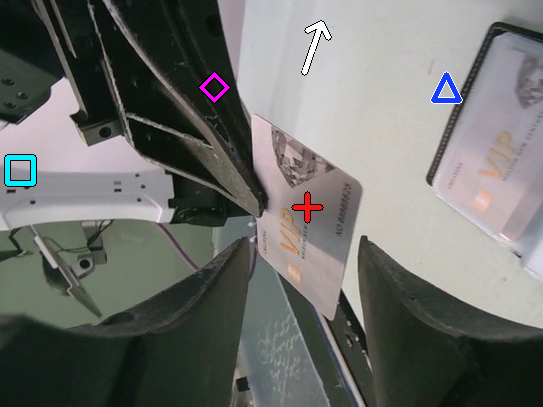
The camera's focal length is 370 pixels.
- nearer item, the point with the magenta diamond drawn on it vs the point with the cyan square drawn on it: the point with the magenta diamond drawn on it
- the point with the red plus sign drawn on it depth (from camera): 5.4 inches
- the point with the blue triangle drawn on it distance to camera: 9.0 inches
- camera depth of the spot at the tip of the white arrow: 15.0 inches
